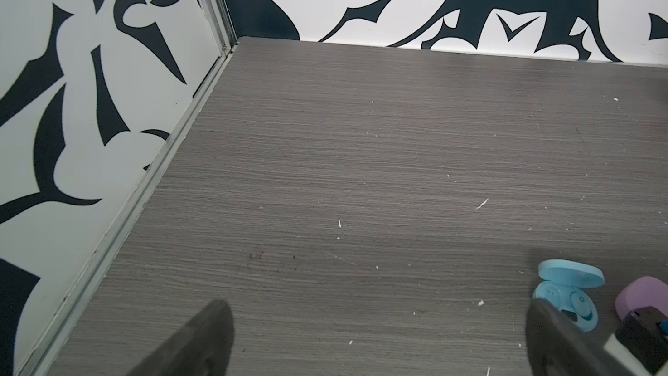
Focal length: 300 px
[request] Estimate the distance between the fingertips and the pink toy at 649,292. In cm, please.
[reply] The pink toy at 649,292 is 36.6 centimeters away.
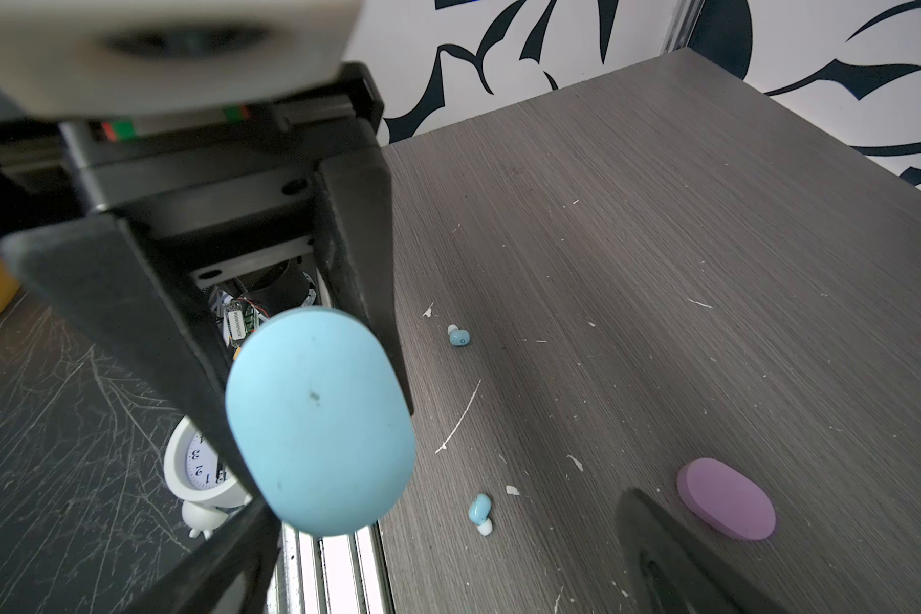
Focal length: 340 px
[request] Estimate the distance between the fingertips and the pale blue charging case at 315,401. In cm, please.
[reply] The pale blue charging case at 315,401 is 4.7 centimeters away.
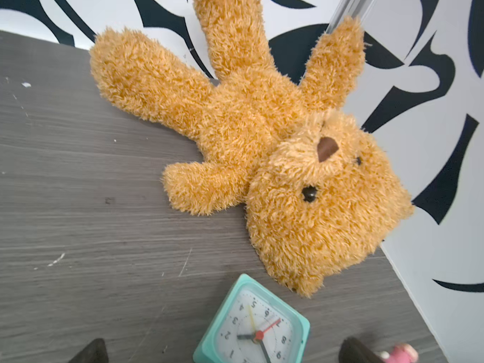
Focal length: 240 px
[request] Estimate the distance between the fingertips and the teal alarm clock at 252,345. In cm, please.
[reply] The teal alarm clock at 252,345 is 6.2 centimeters away.
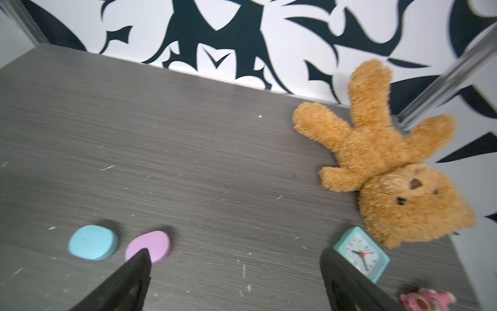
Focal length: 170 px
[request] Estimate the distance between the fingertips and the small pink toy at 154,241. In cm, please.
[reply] The small pink toy at 154,241 is 22.0 centimeters away.
